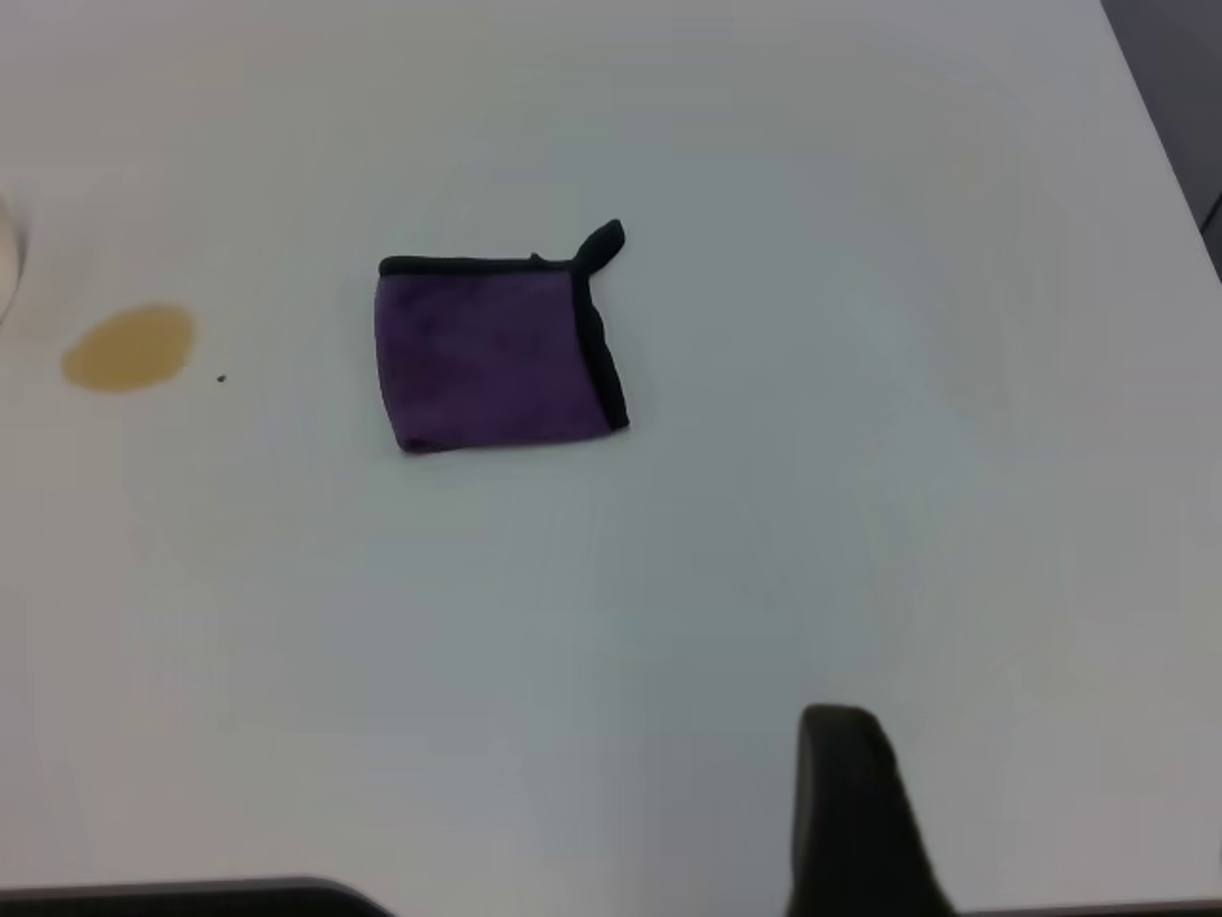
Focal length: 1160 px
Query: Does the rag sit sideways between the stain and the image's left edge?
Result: no
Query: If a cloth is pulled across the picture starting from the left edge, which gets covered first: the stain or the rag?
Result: the stain
